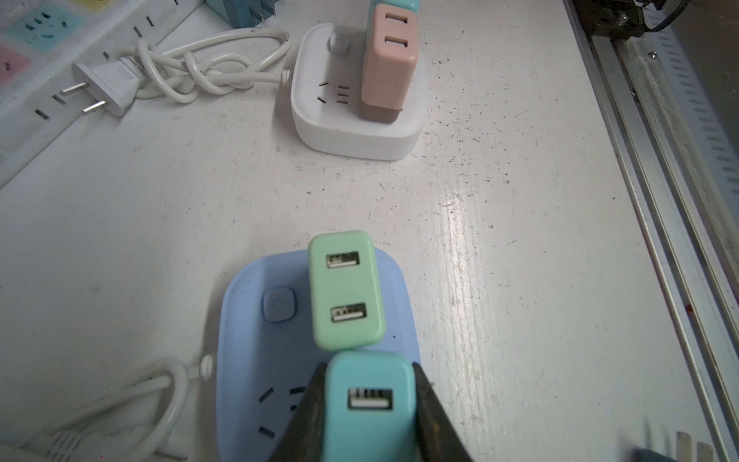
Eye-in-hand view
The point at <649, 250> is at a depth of twenty-one centimetres.
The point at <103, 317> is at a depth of fifteen centimetres.
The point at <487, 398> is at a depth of sixteen centimetres.
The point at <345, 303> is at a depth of nine centimetres.
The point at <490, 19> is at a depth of twenty-eight centimetres.
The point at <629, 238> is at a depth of twenty-one centimetres.
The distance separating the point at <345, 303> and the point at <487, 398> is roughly thirteen centimetres.
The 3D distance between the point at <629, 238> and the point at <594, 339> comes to nine centimetres.
